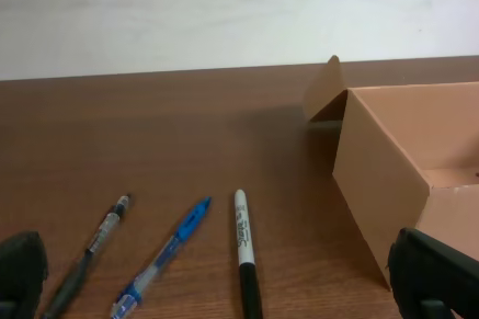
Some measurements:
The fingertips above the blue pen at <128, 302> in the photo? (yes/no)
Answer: Yes.
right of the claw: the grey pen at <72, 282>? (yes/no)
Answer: no
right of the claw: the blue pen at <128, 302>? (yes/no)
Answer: no
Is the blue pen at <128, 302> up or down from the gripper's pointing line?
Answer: To aim directly at the blue pen at <128, 302>, the end effector must shift, in its own frame, down.
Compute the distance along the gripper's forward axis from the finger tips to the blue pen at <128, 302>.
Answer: Along where the gripper points, the separation between its tips and the blue pen at <128, 302> is 3.7 inches.
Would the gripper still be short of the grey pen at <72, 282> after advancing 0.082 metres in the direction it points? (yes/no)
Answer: yes
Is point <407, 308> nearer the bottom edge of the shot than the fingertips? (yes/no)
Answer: Yes.
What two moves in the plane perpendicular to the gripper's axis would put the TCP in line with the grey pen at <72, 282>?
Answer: The alignment correction needed for the grey pen at <72, 282> in the tool frame is 4.4 inches to the left and 5.9 inches down.
